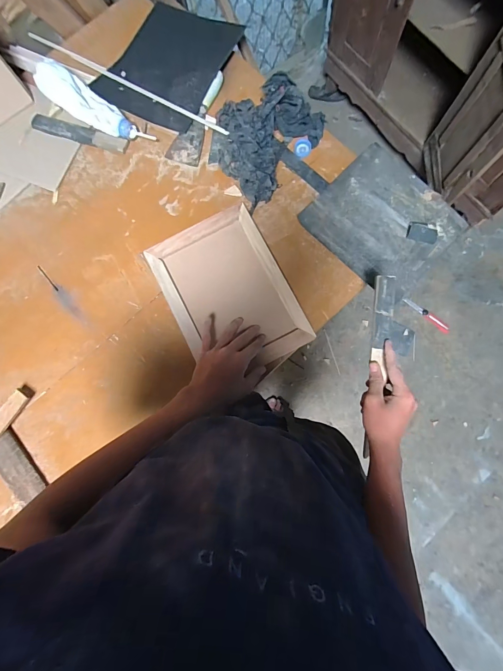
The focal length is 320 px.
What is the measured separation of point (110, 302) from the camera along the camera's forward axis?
0.60 meters

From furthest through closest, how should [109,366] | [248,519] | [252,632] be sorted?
[109,366] → [248,519] → [252,632]

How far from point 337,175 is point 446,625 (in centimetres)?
156.7

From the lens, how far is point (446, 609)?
1.17 meters

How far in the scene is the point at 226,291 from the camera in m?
0.60

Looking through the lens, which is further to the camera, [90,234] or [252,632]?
[90,234]

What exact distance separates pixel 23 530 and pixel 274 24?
184.5 cm

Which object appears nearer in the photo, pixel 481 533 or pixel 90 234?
pixel 90 234

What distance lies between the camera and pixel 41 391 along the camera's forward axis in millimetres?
586

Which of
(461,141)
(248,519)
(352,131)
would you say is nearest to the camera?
(248,519)

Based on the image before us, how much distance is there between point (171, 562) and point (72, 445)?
1.569ft

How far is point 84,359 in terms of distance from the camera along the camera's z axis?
0.59 meters

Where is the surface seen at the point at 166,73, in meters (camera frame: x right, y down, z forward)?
(-0.174, -0.541, 0.656)

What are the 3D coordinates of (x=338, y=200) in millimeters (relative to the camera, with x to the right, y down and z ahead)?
(166, -259, 609)

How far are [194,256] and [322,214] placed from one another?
0.26 metres

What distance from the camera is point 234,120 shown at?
0.61 m

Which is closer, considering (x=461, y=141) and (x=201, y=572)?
(x=201, y=572)

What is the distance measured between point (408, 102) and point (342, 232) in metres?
1.07

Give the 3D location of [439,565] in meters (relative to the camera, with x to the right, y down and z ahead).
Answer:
(0.701, 0.858, 1.187)

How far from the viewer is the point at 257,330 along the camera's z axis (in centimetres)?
56.9

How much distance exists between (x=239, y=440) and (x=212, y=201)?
46.6 cm

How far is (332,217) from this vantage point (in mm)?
605

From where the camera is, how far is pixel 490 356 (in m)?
1.32
